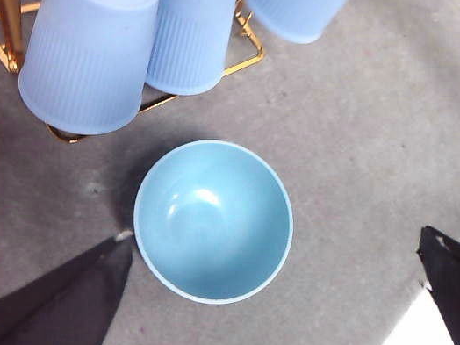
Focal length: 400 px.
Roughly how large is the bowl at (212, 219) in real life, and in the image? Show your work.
Physical span ~ 12.1 cm
Opposite edges: (213, 140), (213, 304)
Apparent span = 304 - 140 = 164 px
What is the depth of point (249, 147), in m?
0.398
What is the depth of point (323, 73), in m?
0.485
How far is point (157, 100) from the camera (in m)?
0.374
